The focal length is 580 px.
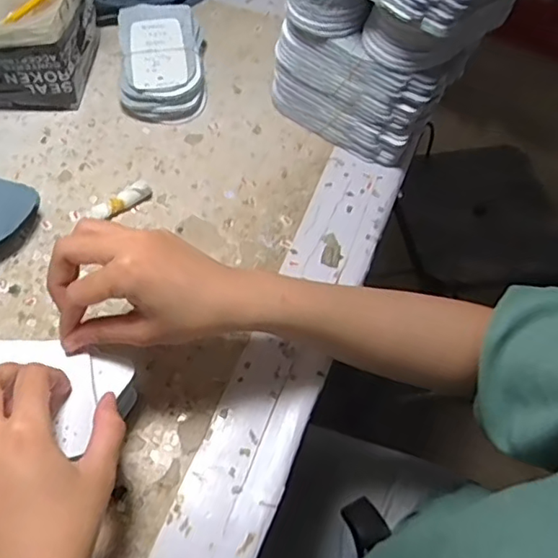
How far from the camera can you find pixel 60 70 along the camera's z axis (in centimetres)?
49.6

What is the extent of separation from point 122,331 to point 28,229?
0.188 meters

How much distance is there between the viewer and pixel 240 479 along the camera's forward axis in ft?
1.293

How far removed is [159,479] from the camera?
1.276 ft

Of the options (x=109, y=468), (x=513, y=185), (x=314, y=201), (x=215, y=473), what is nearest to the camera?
(x=109, y=468)

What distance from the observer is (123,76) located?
530 mm

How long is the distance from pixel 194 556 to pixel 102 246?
0.199 metres

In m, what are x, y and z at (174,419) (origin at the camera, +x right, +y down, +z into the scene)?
(-0.074, 0.098, 0.409)

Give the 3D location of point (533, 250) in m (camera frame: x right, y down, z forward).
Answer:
(0.381, -0.046, 0.919)

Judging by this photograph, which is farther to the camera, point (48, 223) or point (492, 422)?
point (48, 223)

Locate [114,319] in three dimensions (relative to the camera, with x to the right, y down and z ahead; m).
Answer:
(-0.101, 0.025, 0.351)

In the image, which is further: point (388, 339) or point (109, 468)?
point (388, 339)

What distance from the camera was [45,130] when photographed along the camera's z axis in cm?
52.8

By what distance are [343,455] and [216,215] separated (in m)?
0.275

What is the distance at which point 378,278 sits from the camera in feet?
4.557

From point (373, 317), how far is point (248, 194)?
17.9 cm

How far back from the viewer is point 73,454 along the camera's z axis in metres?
0.336

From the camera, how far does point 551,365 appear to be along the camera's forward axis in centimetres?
37.2

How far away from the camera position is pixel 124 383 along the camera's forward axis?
36.8cm

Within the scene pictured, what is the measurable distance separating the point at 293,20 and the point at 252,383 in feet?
0.964

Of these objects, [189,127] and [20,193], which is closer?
[20,193]

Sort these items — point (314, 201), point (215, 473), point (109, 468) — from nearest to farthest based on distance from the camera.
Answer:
point (109, 468) < point (215, 473) < point (314, 201)

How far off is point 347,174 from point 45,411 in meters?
0.338
